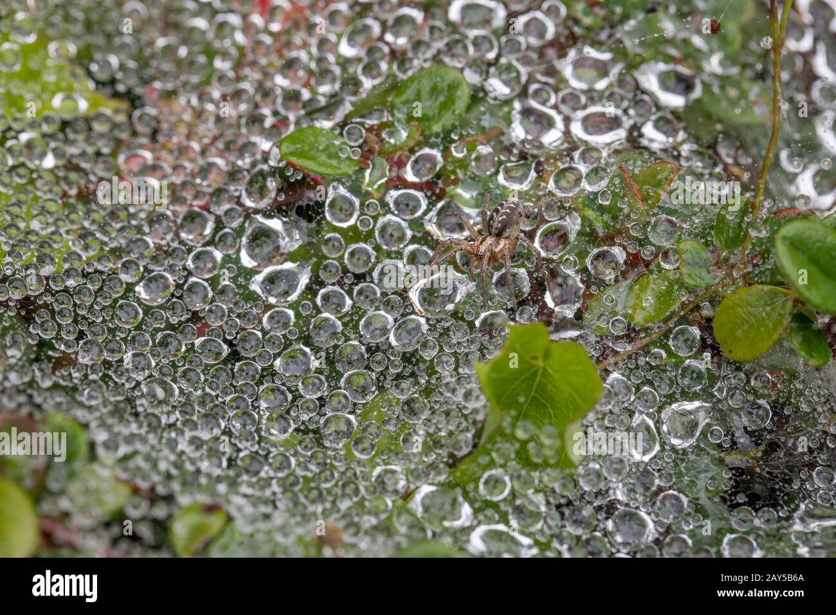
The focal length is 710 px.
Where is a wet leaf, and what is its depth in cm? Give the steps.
Location: (532, 400)
Edge pixels: (462, 484), (566, 341)
Span in pixels = sqrt((566 - 462)^2 + (484 - 341)^2) = 177 px
Actual span: about 2.0 cm
Distance from the camera = focal length * actual span / span in pixels = 710 * 2.0 / 177 = 8.0 cm
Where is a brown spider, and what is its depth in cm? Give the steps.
Location: (493, 241)
Edge pixels: (431, 266), (560, 197)
Span in pixels = sqrt((560 - 431)^2 + (266 - 197)^2) = 146 px
Actual span: about 1.9 cm
Distance from the camera = focal length * actual span / span in pixels = 710 * 1.9 / 146 = 9.2 cm
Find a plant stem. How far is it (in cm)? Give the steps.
Location: (671, 320)
Edge pixels: (599, 369), (741, 270)
Span in pixels = sqrt((741 - 599)^2 + (369 - 270)^2) = 173 px
Actual span: about 2.2 cm
Distance from the camera = focal length * actual span / span in pixels = 710 * 2.2 / 173 = 9.0 cm
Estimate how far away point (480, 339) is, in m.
0.092
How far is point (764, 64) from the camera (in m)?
0.105
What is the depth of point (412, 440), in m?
0.087
